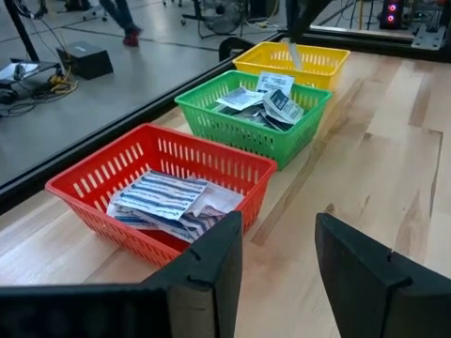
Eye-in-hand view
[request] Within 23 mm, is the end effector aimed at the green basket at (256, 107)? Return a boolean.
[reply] True
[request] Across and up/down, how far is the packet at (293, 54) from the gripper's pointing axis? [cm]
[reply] Right: 5.1 cm, up: 6.5 cm
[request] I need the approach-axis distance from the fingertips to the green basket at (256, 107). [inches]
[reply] ~10.2 in
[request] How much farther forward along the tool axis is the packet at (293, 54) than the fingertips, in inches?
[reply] ~16.2 in
